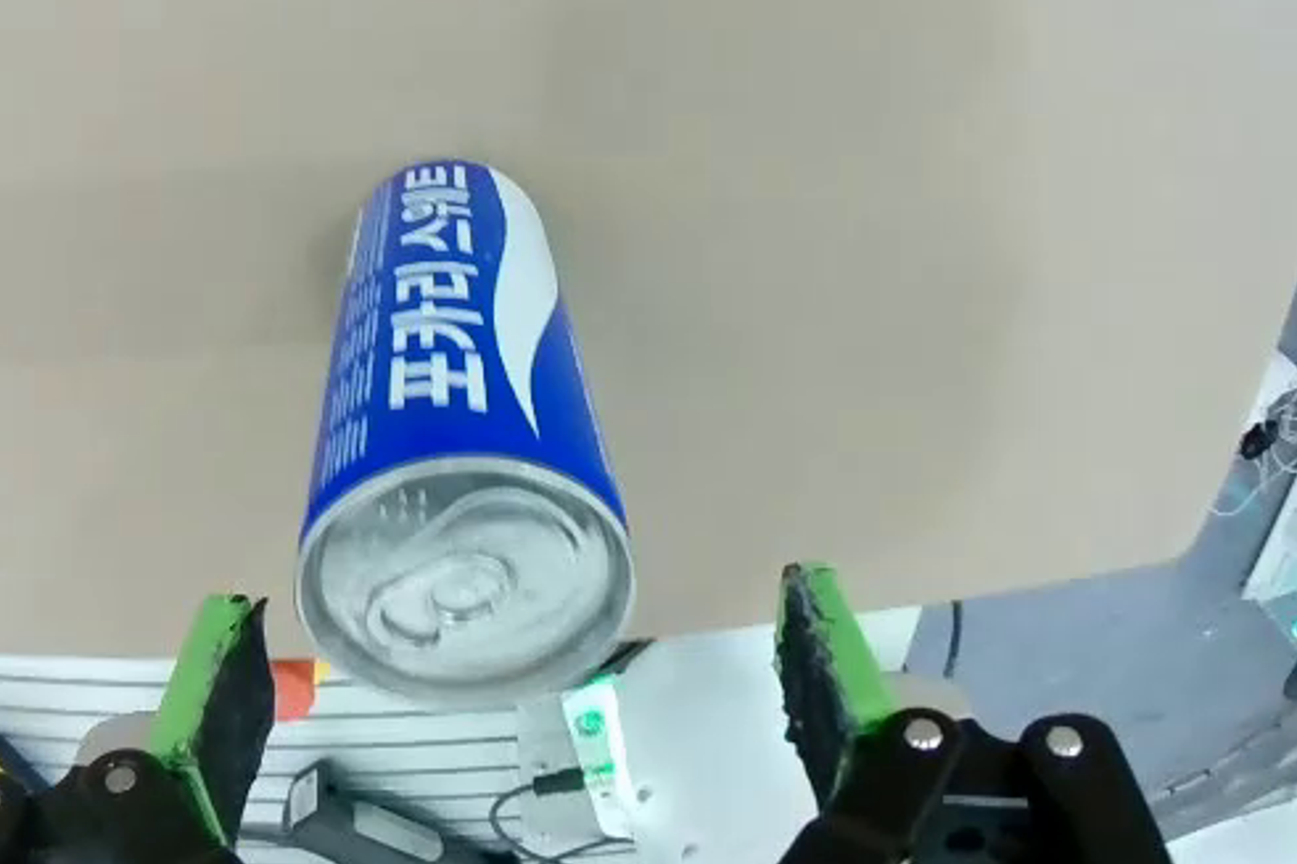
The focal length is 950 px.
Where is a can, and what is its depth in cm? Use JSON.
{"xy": [463, 569], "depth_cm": 13.8}
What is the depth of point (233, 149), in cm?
23.4
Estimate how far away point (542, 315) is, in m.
0.177
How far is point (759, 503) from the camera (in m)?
0.308
